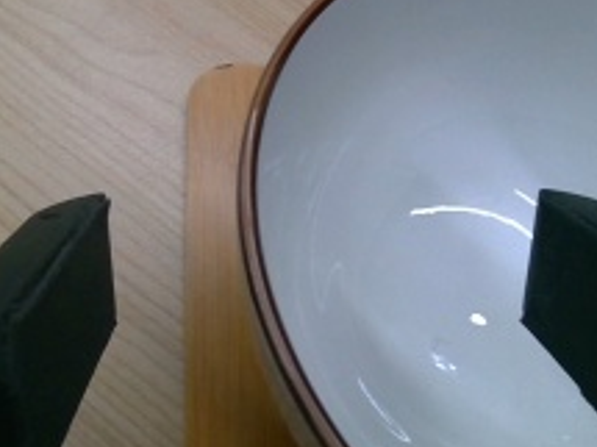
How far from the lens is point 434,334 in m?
0.146

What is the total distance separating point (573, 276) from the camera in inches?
3.43

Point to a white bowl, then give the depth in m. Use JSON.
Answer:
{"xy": [584, 129], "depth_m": 0.140}

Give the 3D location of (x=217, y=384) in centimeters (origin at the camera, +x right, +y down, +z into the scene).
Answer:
(-1.8, 3.6, 13.6)

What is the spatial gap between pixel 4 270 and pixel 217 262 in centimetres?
7.7

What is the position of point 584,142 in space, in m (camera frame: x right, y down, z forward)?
(0.066, -0.019, 0.141)

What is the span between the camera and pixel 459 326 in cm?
14.8

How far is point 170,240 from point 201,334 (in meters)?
0.025

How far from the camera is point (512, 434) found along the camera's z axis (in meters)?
0.140

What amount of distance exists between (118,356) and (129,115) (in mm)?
64

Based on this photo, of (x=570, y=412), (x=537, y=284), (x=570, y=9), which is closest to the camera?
(x=537, y=284)

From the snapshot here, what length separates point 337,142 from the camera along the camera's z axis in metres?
0.121

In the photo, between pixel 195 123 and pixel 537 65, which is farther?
pixel 195 123

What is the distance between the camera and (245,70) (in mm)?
170

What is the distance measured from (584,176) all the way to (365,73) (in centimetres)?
6.4

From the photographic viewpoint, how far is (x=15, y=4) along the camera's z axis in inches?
6.62

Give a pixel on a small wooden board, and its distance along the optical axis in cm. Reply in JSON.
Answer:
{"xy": [223, 312], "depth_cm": 14.2}

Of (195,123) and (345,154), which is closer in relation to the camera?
(345,154)

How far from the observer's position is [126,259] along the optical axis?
14.5 centimetres
